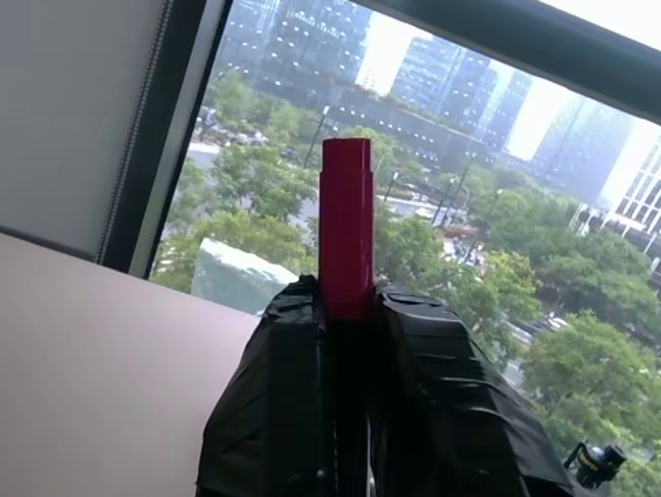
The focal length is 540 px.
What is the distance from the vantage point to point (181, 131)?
0.907 meters

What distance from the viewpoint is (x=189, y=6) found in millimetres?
771

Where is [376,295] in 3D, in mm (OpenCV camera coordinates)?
(7, 8, 90)

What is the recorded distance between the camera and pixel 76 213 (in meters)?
0.796

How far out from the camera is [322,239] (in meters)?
0.091

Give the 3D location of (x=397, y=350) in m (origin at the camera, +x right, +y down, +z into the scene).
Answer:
(0.009, 0.014, 0.073)

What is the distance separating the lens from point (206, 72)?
908mm

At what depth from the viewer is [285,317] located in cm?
7.9

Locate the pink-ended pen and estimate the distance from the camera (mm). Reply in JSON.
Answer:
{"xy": [344, 221], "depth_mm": 90}

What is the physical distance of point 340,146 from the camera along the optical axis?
3.62 inches

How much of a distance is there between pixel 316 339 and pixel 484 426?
23mm

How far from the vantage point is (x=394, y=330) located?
0.250ft
